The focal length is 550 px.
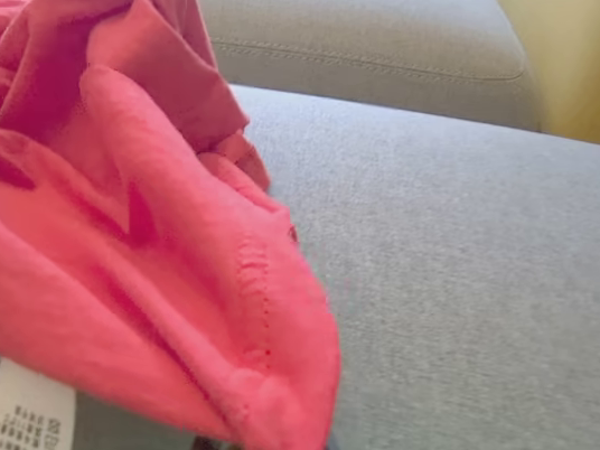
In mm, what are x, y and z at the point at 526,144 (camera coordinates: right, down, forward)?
(126, -44, 324)

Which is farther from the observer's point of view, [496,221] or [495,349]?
[496,221]

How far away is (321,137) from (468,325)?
5.46 inches

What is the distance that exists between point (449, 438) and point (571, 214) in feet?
0.50

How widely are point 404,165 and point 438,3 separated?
0.41m

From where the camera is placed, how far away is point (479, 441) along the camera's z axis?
0.505 feet

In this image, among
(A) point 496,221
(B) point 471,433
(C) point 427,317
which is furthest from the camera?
(A) point 496,221

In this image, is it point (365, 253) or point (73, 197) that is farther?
point (365, 253)

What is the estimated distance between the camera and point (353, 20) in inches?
21.80

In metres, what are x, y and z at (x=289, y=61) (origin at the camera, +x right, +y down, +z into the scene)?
(-0.010, -0.149, 0.522)

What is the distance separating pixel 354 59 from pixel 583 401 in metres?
0.41

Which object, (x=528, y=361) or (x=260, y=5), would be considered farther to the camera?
(x=260, y=5)

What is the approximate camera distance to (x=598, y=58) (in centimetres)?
47.7

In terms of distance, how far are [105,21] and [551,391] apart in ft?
0.59

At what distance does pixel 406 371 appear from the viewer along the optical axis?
0.17 meters

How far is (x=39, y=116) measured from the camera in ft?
0.60

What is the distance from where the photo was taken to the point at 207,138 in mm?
193

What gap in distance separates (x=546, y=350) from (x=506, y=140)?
0.17 meters

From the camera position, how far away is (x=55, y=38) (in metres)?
0.17

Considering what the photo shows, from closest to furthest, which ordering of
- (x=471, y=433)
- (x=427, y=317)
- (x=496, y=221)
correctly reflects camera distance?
(x=471, y=433), (x=427, y=317), (x=496, y=221)

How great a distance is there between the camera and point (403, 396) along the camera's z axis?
16.2 cm

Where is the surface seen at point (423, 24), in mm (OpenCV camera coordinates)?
(119, -193, 567)

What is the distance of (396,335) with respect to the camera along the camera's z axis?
0.18 m
